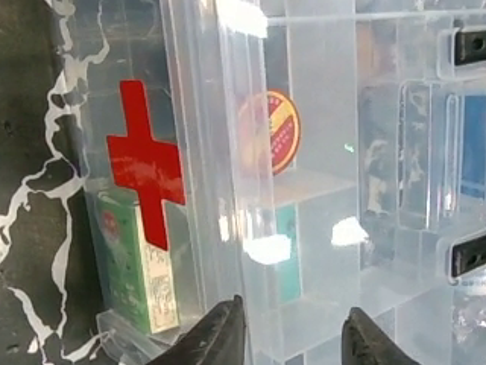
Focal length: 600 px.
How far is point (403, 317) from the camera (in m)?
0.207
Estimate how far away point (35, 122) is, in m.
0.233
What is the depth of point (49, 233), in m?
0.246
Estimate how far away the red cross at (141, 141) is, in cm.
20.4
